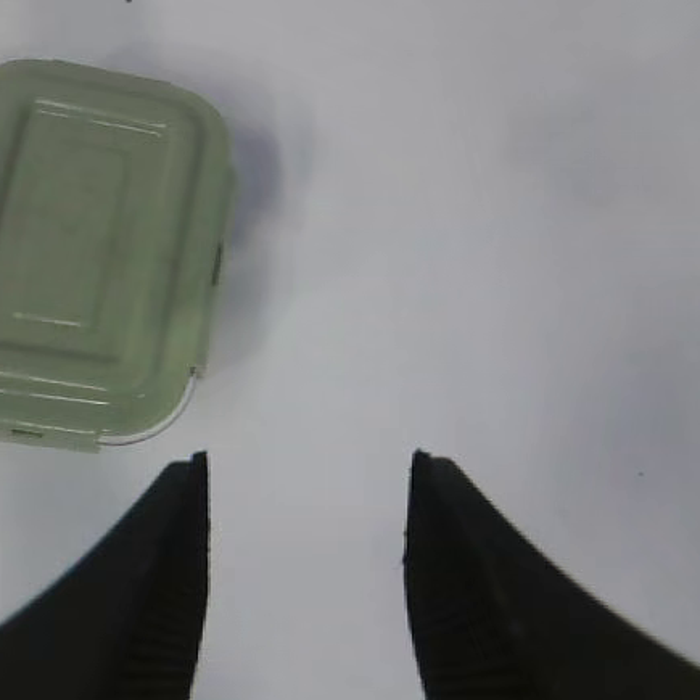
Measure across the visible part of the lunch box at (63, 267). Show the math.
Actual span ≈ 14.5 cm
Edges: (28, 443), (103, 69)
Span in the image = √((103 − 28)² + (443 − 69)²) = 381 px
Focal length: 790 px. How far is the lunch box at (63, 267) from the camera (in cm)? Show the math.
Distance from the camera = focal length × actual span ÷ span in the image = 790 × 14.5 ÷ 381 = 30.1 cm
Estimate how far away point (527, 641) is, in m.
0.073
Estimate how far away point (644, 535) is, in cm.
34.8
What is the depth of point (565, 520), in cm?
34.4
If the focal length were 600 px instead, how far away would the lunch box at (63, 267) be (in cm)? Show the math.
Distance from the camera = focal length × actual span ÷ span in the image = 600 × 14.5 ÷ 381 = 22.8 cm
